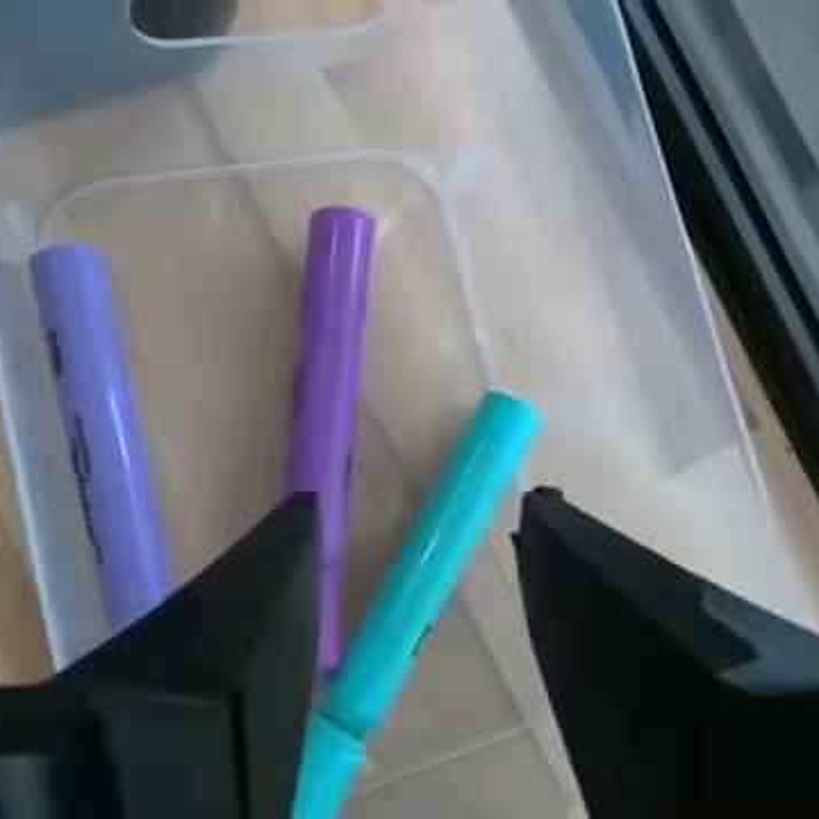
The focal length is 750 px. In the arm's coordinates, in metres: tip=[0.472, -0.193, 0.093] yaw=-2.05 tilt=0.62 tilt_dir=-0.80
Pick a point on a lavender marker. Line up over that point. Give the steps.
Lavender marker: pixel (94, 444)
Where the gripper would land: (321, 556)
Error right in the image: about -0.059 m
Error up in the image: about 0.025 m
Image right, in the arm's axes = (cos(yaw), sin(yaw)) = (cos(-2.05), sin(-2.05)) = (-0.461, -0.887)
Image up, in the arm's axes = (-sin(yaw), cos(yaw)) = (0.887, -0.461)
Move = error right * image right + error up * image up = -0.059 * (-0.461, -0.887) + 0.025 * (0.887, -0.461) = (0.049, 0.041) m
Goal = tip + move = (0.472, -0.193) + (0.049, 0.041) = (0.521, -0.152) m
Distance to move = sqrt(0.049^2 + 0.041^2) = 0.064 m
Already lined up (within 0.02 m)? 0.064 >= 0.02, so no
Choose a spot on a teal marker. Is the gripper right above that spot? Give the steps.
Teal marker: pixel (422, 565)
Where the gripper would land: (321, 556)
Error right in the image: about 0.024 m
Error up in the image: about -0.003 m
Image right, in the arm's axes = (cos(yaw), sin(yaw)) = (cos(-2.05), sin(-2.05)) = (-0.461, -0.887)
Image up, in the arm's axes = (-sin(yaw), cos(yaw)) = (0.887, -0.461)
Move = error right * image right + error up * image up = 0.024 * (-0.461, -0.887) + (-0.003) * (0.887, -0.461) = (-0.014, -0.020) m
Goal = tip + move = (0.472, -0.193) + (-0.014, -0.020) = (0.458, -0.213) m
Distance to move = sqrt((-0.014)^2 + (-0.020)^2) = 0.024 m
Lined up (within 0.02 m)? 0.024 >= 0.02, so no
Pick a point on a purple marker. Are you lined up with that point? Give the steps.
Purple marker: pixel (328, 390)
Where the gripper would land: (321, 556)
Error right in the image: about -0.002 m
Error up in the image: about 0.042 m
Image right, in the arm's axes = (cos(yaw), sin(yaw)) = (cos(-2.05), sin(-2.05)) = (-0.461, -0.887)
Image up, in the arm's axes = (-sin(yaw), cos(yaw)) = (0.887, -0.461)
Move = error right * image right + error up * image up = -0.002 * (-0.461, -0.887) + 0.042 * (0.887, -0.461) = (0.038, -0.018) m
Goal = tip + move = (0.472, -0.193) + (0.038, -0.018) = (0.510, -0.211) m
Distance to move = sqrt(0.038^2 + (-0.018)^2) = 0.042 m
Lined up (within 0.02 m)? 0.042 >= 0.02, so no
